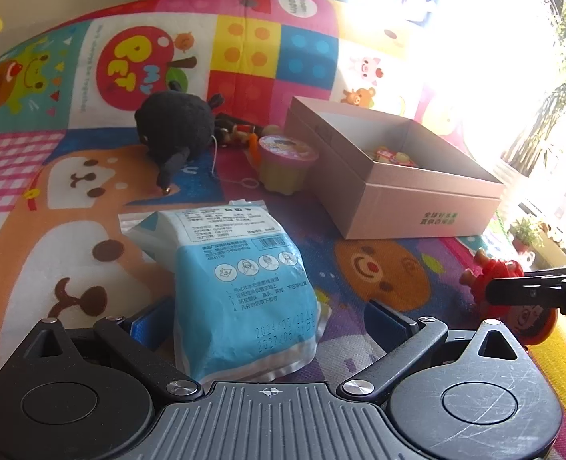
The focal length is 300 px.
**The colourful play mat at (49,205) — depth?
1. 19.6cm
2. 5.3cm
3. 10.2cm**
1. 19.6cm

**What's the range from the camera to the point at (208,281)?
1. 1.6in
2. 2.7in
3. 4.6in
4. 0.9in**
3. 4.6in

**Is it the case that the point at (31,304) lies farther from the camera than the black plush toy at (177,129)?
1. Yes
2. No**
2. No

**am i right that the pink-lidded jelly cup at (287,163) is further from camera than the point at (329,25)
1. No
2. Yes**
1. No

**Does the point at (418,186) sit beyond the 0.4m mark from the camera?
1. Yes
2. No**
2. No

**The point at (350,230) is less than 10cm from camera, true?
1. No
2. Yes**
1. No

